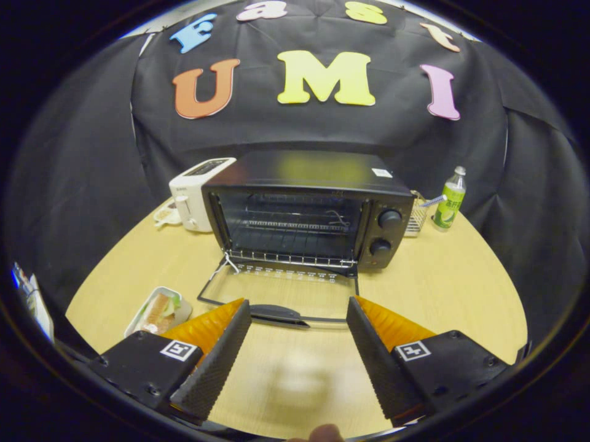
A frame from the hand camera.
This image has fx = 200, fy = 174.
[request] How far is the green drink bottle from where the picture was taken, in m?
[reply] 0.391 meters
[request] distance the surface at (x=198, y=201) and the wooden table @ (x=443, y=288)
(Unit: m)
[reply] 0.567 meters
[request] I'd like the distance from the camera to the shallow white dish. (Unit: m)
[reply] 0.256 meters
